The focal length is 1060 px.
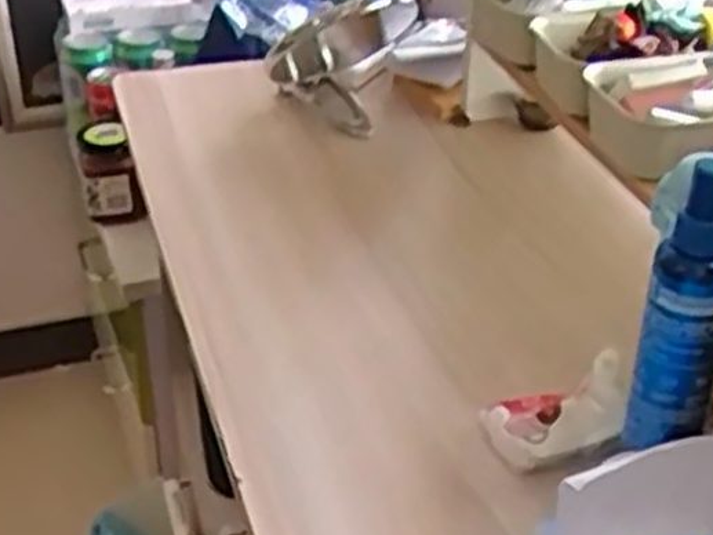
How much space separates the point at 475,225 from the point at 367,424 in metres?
0.290

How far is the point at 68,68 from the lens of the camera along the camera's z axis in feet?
4.764

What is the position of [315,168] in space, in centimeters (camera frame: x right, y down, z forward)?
(-3.8, -9.1, 97.3)

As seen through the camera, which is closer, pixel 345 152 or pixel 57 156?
pixel 345 152

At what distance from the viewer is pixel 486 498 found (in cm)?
59.9

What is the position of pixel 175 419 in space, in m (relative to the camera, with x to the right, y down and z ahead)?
(-0.220, 0.186, 1.301)

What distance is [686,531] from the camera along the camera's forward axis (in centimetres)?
46.9

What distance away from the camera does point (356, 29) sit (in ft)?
3.738

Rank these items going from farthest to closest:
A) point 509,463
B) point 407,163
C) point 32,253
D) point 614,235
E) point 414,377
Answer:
1. point 32,253
2. point 407,163
3. point 614,235
4. point 414,377
5. point 509,463

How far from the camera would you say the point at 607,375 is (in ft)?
2.170

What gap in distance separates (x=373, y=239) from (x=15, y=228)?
3.223ft

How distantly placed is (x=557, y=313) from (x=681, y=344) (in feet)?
0.752

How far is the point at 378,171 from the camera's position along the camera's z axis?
97.0cm

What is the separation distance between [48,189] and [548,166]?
3.253 ft

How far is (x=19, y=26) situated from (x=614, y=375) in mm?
1185

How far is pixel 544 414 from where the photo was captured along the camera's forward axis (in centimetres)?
63.8

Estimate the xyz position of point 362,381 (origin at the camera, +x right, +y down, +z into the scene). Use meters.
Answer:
(0.004, 0.075, 0.697)

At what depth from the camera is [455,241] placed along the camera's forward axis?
0.874m

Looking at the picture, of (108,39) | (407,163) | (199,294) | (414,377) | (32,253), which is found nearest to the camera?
(414,377)

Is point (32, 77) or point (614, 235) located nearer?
point (614, 235)

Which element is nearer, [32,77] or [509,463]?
[509,463]

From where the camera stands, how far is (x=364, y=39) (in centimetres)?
114.0

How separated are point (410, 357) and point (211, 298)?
15.4 cm
